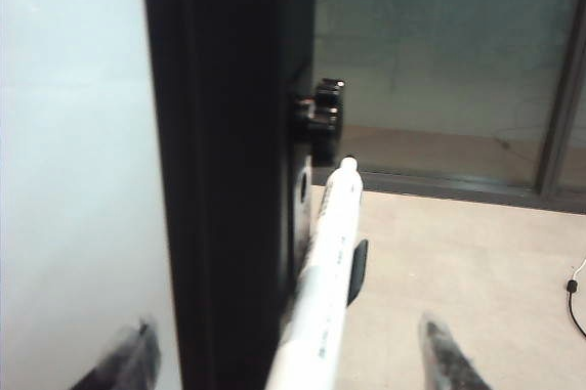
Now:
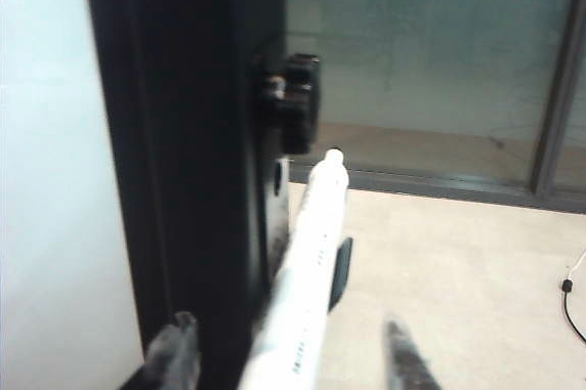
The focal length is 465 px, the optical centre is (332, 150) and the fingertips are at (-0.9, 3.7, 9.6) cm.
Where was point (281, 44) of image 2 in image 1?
[310, 70]
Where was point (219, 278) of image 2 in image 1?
[253, 277]
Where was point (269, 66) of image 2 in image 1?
[301, 90]
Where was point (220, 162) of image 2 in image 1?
[259, 175]
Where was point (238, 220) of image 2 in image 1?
[271, 225]
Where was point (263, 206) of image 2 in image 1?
[292, 212]
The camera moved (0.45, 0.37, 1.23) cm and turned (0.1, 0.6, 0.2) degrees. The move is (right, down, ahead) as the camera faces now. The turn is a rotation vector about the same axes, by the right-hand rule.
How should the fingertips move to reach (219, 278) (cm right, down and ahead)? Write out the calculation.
Match in image 1: (253, 277)
Lens distortion: small
Without the rotation = (253, 277) rotated by (-0.1, -0.6, -0.2) degrees = (248, 278)
Disparity in x = 248 - 219 = 29 px
Pixels from centre = 248 - 332 = -84 px
Depth = (focal length * move right - pixels from centre * move ahead) / disparity = (465 * 0.45 - (-84) * 1.23) / 29 = (209.25 - (-103.32)) / 29 = 312.57 / 29 = 10.8 cm
Right of the camera = (x - centre x) * depth / focal length = (219 - 332) * 10.8 / 465 = -2.6 cm
Down from the camera = (y - centre y) * depth / focal length = (278 - 150) * 10.8 / 465 = 3.0 cm
From the fingertips = (right, down, depth) - fingertips = (-2.6, 3.0, 10.8) - (-0.9, 3.7, 9.6) = (-1.7, -0.7, 1.2) cm
Between the fingers? maybe
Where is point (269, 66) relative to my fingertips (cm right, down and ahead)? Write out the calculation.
Match in image 1: (301, 90)
Lens distortion: small
Without the rotation = (301, 90) rotated by (-0.1, -0.6, -0.2) degrees = (296, 91)
Disparity in x = 296 - 269 = 27 px
Pixels from centre = 296 - 332 = -36 px
Depth = (focal length * move right - pixels from centre * move ahead) / disparity = (465 * 0.45 - (-36) * 1.23) / 27 = (209.25 - (-44.28)) / 27 = 253.53 / 27 = 9.4 cm
Right of the camera = (x - centre x) * depth / focal length = (269 - 332) * 9.4 / 465 = -1.3 cm
Down from the camera = (y - centre y) * depth / focal length = (66 - 150) * 9.4 / 465 = -1.7 cm
From the fingertips = (right, down, depth) - fingertips = (-1.3, -1.7, 9.4) - (-0.9, 3.7, 9.6) = (-0.4, -5.4, -0.2) cm
Between the fingers? no
